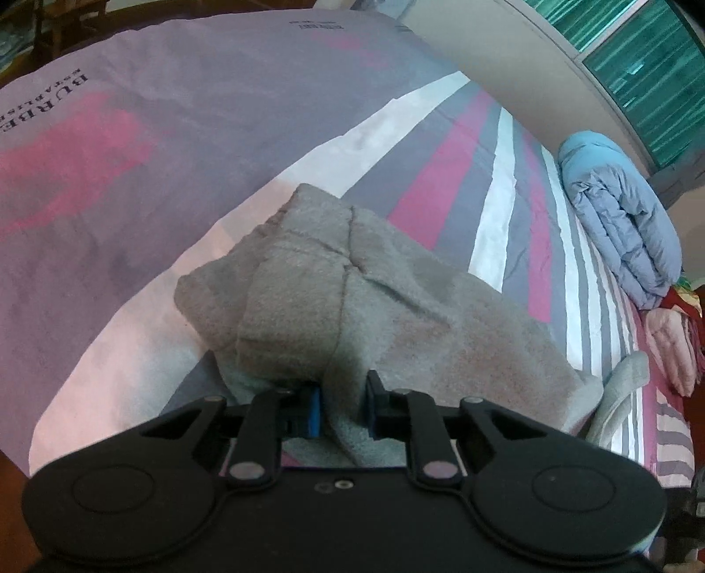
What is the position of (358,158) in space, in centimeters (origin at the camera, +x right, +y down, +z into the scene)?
(1.2, -15.2, 32.2)

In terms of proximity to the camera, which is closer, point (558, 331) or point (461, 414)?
point (461, 414)

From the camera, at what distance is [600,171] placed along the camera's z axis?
66.9 centimetres

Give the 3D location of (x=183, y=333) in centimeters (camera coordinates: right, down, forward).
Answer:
(-9.6, 1.8, 17.5)

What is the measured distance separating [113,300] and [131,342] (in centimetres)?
2.9

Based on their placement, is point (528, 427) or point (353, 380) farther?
point (353, 380)

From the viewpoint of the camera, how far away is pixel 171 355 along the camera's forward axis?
0.546 ft

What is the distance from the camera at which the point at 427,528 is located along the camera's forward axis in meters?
0.046

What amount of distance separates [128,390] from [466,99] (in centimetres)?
88.8

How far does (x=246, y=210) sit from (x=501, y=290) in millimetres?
285

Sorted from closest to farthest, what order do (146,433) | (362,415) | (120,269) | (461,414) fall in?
1. (146,433)
2. (461,414)
3. (362,415)
4. (120,269)

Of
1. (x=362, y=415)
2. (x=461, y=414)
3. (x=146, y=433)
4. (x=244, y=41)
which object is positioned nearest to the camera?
(x=146, y=433)

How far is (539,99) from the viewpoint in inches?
46.28

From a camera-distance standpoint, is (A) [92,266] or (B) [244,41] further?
(B) [244,41]

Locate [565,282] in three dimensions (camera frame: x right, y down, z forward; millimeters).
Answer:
(381, -36, 478)

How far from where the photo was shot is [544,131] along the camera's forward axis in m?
1.266

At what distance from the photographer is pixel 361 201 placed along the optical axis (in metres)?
0.292

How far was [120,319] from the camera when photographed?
158 mm

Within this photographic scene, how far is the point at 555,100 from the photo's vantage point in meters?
1.148

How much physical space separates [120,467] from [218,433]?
1.32 inches

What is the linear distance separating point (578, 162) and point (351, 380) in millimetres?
1054

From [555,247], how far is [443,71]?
1.938 feet

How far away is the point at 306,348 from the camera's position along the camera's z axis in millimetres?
142
